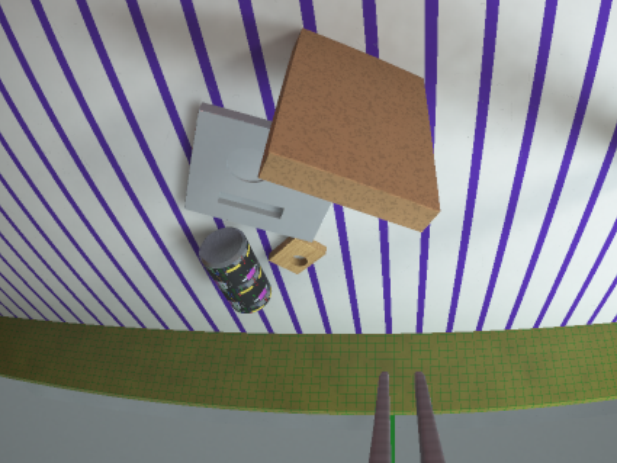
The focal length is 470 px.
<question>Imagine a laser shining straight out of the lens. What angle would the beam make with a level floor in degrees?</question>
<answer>39</answer>
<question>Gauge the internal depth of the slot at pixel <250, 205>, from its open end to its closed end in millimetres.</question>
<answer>8</answer>
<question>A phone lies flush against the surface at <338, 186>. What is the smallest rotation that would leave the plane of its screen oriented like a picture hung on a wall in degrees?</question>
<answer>89</answer>
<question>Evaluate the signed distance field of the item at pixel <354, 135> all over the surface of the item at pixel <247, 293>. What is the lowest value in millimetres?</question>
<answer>262</answer>
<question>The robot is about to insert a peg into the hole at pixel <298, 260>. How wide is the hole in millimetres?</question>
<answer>25</answer>
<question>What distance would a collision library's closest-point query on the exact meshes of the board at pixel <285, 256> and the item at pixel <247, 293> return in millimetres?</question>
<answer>13</answer>
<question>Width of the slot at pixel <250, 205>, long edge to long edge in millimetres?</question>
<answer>21</answer>
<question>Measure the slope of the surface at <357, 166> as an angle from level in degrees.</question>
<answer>90</answer>
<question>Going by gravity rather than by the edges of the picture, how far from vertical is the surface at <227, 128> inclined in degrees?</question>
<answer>90</answer>
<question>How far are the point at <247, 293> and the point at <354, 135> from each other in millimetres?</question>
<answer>360</answer>
